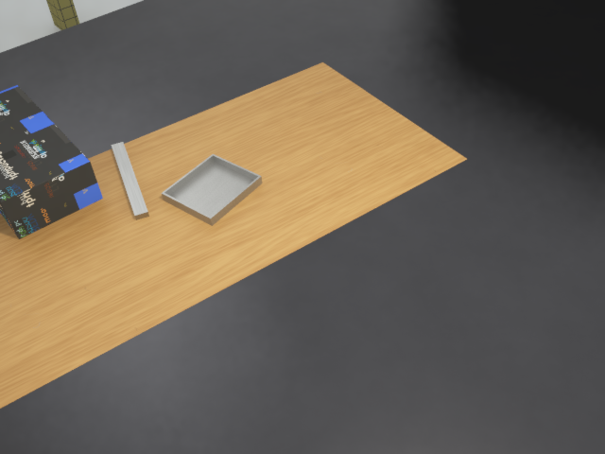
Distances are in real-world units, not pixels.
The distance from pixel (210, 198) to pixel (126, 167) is 0.121 m.
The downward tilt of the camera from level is 44°.
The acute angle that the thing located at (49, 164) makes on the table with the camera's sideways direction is 51°.
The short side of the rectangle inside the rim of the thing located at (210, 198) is 0.072 m.
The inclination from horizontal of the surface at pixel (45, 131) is 0°.
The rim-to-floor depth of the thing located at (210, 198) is 0.009 m.
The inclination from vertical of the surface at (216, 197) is 90°.
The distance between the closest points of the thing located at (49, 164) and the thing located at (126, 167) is 0.028 m.
